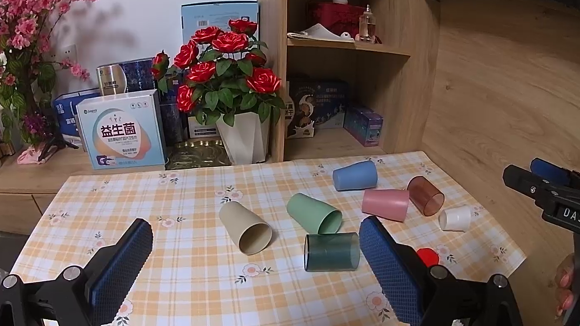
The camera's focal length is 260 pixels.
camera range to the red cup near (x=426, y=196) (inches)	20
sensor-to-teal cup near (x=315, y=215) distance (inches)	18
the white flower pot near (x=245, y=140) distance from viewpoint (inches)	29
